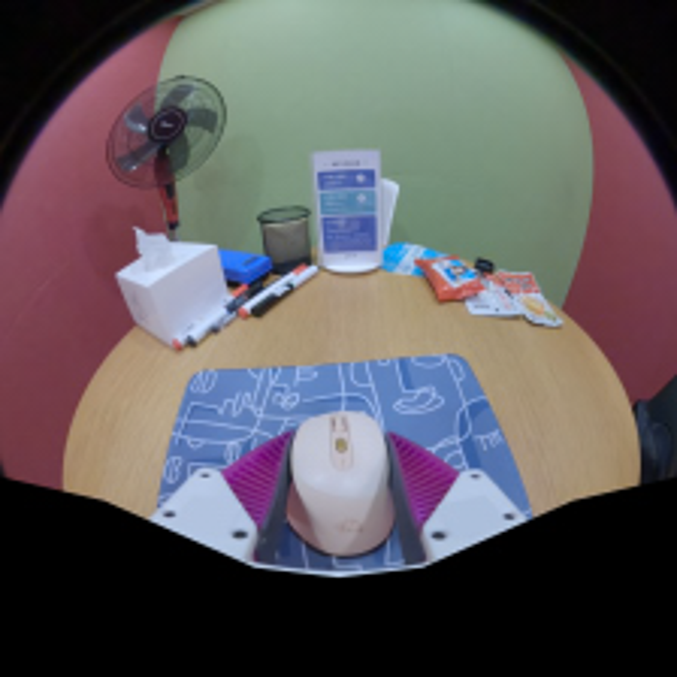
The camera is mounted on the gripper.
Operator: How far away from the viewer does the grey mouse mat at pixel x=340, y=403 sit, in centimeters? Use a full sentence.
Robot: Relative to the camera, the grey mouse mat at pixel x=340, y=403 sits at a depth of 23.2 centimeters.
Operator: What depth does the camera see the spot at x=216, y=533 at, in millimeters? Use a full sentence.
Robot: The distance between the lens and the spot at x=216, y=533 is 59 millimeters.
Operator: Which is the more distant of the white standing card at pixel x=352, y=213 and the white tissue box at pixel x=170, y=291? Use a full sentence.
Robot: Seen from the camera, of the white standing card at pixel x=352, y=213 and the white tissue box at pixel x=170, y=291 the further one is the white standing card.
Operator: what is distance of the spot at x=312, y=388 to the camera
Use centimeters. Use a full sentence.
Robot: The estimated depth of the spot at x=312, y=388 from the camera is 24.5 centimeters.
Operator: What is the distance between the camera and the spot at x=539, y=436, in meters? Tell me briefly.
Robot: The depth of the spot at x=539, y=436 is 0.189 meters.
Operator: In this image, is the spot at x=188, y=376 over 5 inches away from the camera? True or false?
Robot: true
